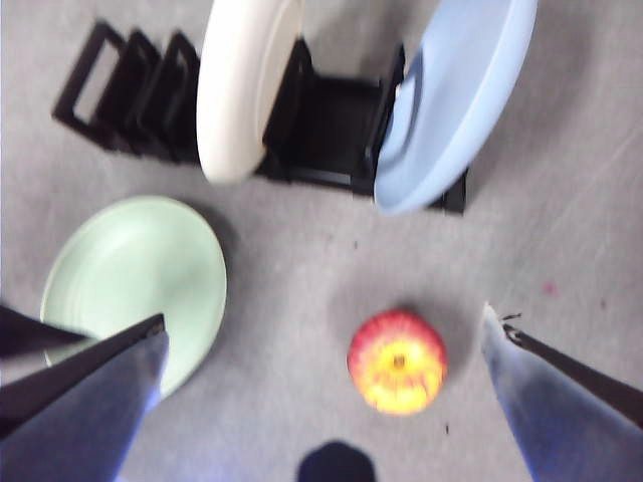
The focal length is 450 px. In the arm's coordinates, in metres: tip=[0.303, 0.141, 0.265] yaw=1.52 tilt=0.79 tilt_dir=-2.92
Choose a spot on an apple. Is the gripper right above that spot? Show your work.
Apple: at (398, 362)
Going straight down, the gripper lands at: (398, 379)
Gap right in the picture ≈ -0.001 m
Gap up in the picture ≈ 0.011 m
Picture right, in the arm's axes = (cos(yaw), sin(yaw)) = (cos(1.52), sin(1.52)) = (0.051, 0.999)
Picture up, in the arm's axes = (-sin(yaw), cos(yaw)) = (-0.999, 0.051)
Move = gap right · picture right + gap up · picture up = -0.001 · (0.051, 0.999) + 0.011 · (-0.999, 0.051) = (-0.011, 0.000) m
Goal = tip + move = (0.303, 0.141) + (-0.011, 0.000) = (0.292, 0.141) m
Distance to move = √((-0.011)² + 0.000²) = 0.011 m
Lined up (within 0.02 m)? 0.011 < 0.02, so yes
